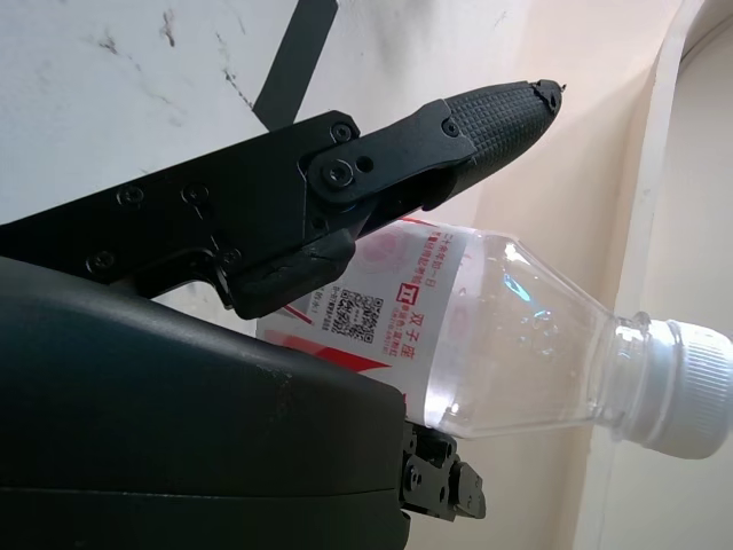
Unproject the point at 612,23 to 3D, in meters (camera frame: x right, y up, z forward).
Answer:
(0.380, 0.407, 0.718)

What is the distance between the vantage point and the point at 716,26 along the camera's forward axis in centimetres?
70.2

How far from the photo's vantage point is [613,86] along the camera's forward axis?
0.710 metres

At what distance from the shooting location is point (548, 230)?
2.373ft

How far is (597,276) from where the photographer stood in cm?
70.3

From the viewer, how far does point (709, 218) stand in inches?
26.75

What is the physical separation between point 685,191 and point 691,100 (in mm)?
151

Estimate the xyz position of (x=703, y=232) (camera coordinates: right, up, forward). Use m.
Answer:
(0.499, 0.067, 0.678)

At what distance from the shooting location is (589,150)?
71.5 cm

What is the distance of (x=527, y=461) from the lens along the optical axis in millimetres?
636

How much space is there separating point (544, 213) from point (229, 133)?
62.6 centimetres

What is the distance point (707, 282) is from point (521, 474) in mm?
399

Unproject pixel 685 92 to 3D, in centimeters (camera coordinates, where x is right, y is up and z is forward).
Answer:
(49.5, 29.4, 71.3)

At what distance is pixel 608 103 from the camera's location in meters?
0.711

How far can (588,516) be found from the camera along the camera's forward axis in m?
0.580

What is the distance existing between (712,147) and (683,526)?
0.559m

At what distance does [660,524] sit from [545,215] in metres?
0.470
